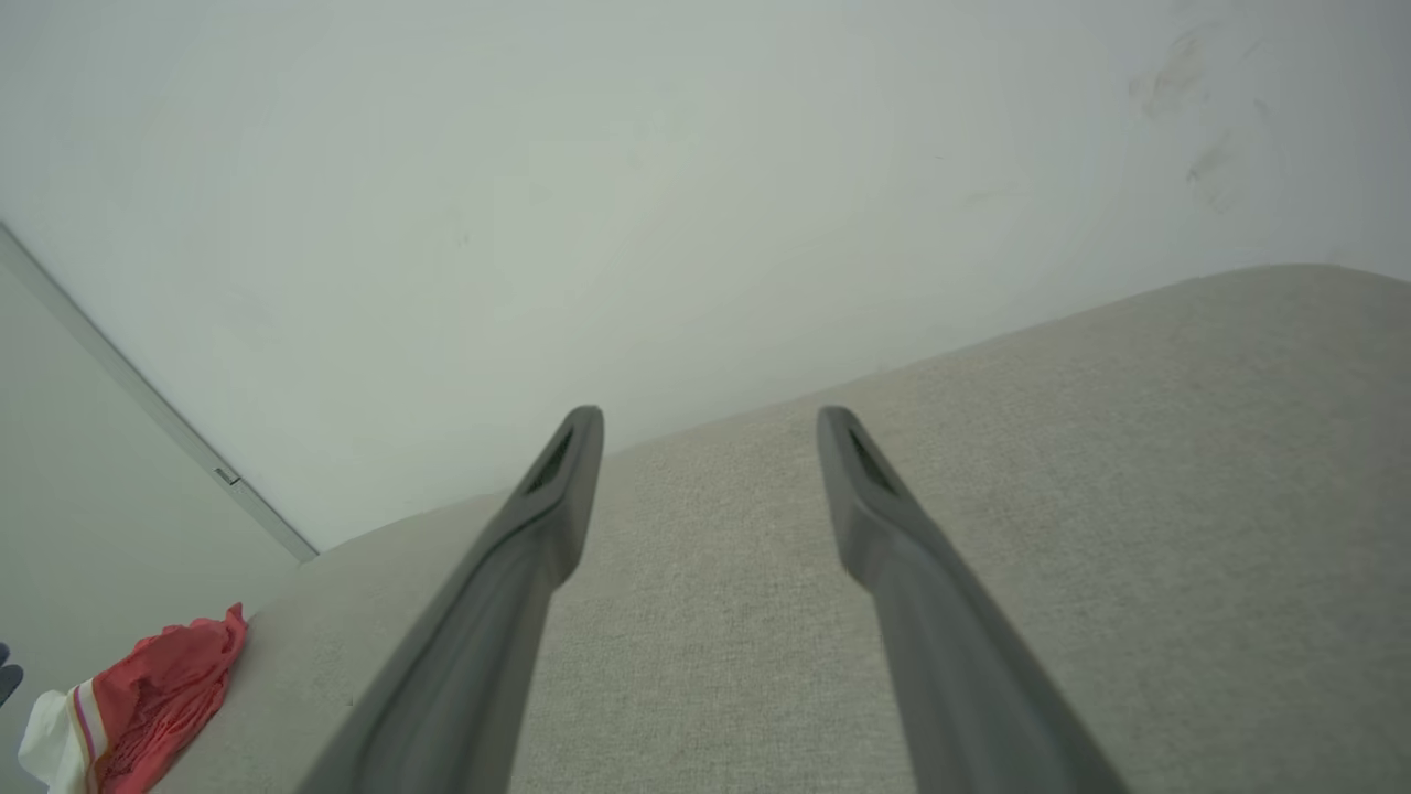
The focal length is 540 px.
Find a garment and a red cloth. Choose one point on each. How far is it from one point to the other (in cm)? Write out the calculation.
Garment: pixel (183, 657), depth ≈ 43.1 cm
Red cloth: pixel (159, 693), depth ≈ 41.6 cm
Offset in the image plane ≈ 2.5 cm
Depth offset = 43.1 − 41.6 = 1.5 cm
Distance = √(offset in the image plane² + depth offset²) = √(2.5² + 1.5²) = 2.9 cm
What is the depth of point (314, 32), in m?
0.556
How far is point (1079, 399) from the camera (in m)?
0.321
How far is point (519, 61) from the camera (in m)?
0.542
